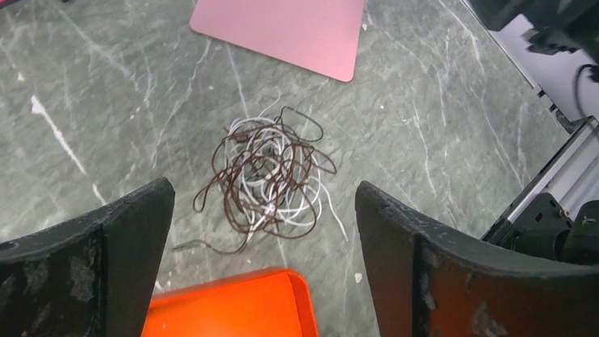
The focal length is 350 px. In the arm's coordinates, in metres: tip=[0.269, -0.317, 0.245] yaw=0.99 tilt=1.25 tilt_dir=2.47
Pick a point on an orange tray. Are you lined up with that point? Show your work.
Orange tray: at (253, 304)
Spot straight below the gripper: (210, 235)
Offset right in the picture ≈ 0.047 m
Offset up in the picture ≈ -0.066 m
Picture right, in the arm's axes = (cos(yaw), sin(yaw)) = (cos(0.99), sin(0.99)) = (0.549, 0.836)
Picture up, in the arm's axes = (-sin(yaw), cos(yaw)) = (-0.836, 0.549)
Move = offset right × picture right + offset up × picture up = 0.047 × (0.549, 0.836) + (-0.066) × (-0.836, 0.549) = (0.081, 0.003) m
New position = tip + move = (0.269, -0.317) + (0.081, 0.003) = (0.350, -0.314) m
Distance to move = √(0.081² + 0.003²) = 0.081 m
Lined up (within 0.02 m)? 0.081 ≥ 0.02, so no
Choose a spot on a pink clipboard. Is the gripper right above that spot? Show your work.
Pink clipboard: at (281, 2)
Spot straight below the gripper: (210, 235)
Offset right in the picture ≈ 0.070 m
Offset up in the picture ≈ 0.307 m
Picture right, in the arm's axes = (cos(yaw), sin(yaw)) = (cos(0.99), sin(0.99)) = (0.549, 0.836)
Picture up, in the arm's axes = (-sin(yaw), cos(yaw)) = (-0.836, 0.549)
Move = offset right × picture right + offset up × picture up = 0.070 × (0.549, 0.836) + 0.307 × (-0.836, 0.549) = (-0.218, 0.227) m
New position = tip + move = (0.269, -0.317) + (-0.218, 0.227) = (0.051, -0.090) m
Distance to move = √((-0.218)² + 0.227²) = 0.315 m
Lined up (within 0.02 m)? 0.315 ≥ 0.02, so no
